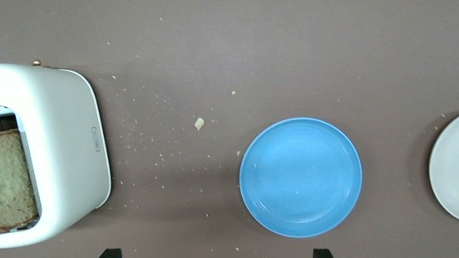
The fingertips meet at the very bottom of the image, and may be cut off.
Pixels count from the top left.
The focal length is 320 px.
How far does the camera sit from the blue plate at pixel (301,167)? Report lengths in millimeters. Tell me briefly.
537 mm or so.
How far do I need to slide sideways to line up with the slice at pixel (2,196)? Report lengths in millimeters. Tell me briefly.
264 mm left.
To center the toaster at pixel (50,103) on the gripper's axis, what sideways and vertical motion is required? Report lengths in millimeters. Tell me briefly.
Just 221 mm left and 79 mm up.
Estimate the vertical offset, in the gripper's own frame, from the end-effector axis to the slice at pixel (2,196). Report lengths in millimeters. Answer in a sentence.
Go 28 mm down.
